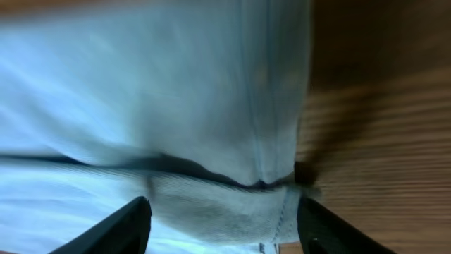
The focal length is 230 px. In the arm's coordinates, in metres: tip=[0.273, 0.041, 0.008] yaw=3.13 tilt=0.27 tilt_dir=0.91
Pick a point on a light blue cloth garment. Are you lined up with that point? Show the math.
Light blue cloth garment: pixel (141, 81)
Going straight down, the gripper lands at: (226, 194)
Offset right in the picture ≈ -0.031 m
Offset up in the picture ≈ 0.050 m
Picture right, in the arm's axes = (cos(yaw), sin(yaw)) = (cos(3.13), sin(3.13)) = (-1.000, 0.012)
Picture up, in the arm's axes = (-sin(yaw), cos(yaw)) = (-0.012, -1.000)
Move = offset right * picture right + offset up * picture up = -0.031 * (-1.000, 0.012) + 0.050 * (-0.012, -1.000) = (0.030, -0.050) m
New position = tip + move = (0.273, 0.041) + (0.030, -0.050) = (0.303, -0.009) m
Length of the move = sqrt(0.030^2 + (-0.050)^2) = 0.058 m
Lined up (within 0.02 m)? 0.058 >= 0.02, so no
